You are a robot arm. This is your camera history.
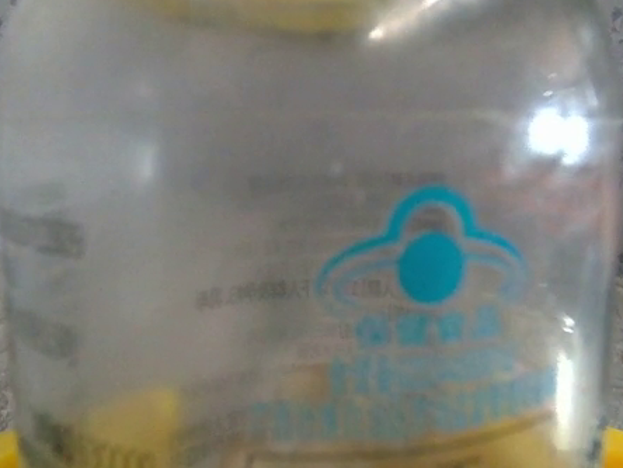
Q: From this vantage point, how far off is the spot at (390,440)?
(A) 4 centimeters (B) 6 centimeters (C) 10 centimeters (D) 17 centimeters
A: (A) 4 centimeters
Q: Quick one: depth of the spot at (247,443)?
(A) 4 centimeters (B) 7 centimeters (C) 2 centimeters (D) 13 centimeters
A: (A) 4 centimeters
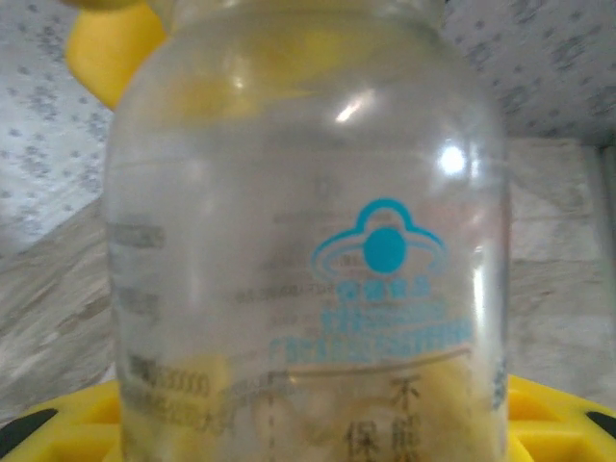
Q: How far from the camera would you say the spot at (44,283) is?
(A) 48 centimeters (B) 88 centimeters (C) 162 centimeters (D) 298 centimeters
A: (A) 48 centimeters
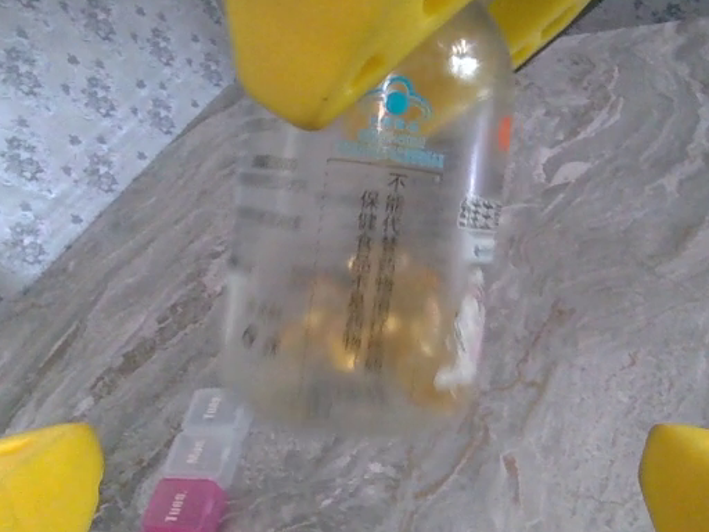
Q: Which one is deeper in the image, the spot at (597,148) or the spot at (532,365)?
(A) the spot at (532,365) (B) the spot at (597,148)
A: (B) the spot at (597,148)
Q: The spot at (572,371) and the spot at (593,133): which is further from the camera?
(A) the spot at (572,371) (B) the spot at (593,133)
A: (B) the spot at (593,133)
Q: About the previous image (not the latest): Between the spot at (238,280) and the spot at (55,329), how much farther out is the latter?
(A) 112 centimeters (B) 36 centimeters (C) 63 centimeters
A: (B) 36 centimeters
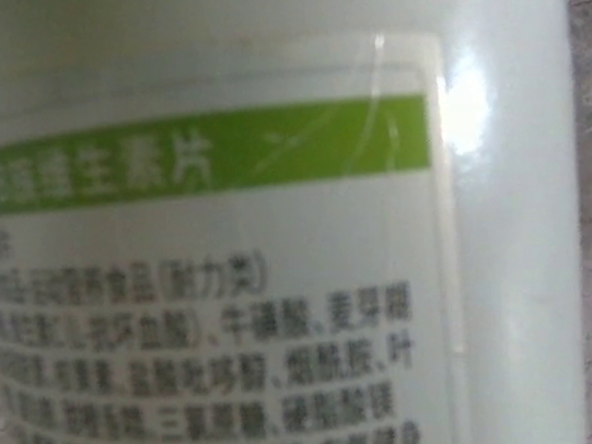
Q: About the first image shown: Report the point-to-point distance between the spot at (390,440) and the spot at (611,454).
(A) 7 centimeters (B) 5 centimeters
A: (B) 5 centimeters
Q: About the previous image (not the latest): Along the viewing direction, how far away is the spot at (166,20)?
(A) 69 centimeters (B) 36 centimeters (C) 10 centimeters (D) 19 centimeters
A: (A) 69 centimeters
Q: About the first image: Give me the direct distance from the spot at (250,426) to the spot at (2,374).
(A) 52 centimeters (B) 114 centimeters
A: (A) 52 centimeters
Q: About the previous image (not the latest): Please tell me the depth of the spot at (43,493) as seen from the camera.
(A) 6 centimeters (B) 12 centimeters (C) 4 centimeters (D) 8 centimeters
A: (D) 8 centimeters
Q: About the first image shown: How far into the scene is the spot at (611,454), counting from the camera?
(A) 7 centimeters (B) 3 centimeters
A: (A) 7 centimeters
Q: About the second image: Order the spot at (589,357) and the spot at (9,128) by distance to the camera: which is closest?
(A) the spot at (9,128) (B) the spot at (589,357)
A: (B) the spot at (589,357)
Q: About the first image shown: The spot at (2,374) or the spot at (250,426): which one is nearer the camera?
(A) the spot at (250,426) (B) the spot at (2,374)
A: (A) the spot at (250,426)
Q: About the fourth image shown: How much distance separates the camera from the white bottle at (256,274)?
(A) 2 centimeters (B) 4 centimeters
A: (B) 4 centimeters
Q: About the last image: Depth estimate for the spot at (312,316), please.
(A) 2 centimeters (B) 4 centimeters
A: (B) 4 centimeters
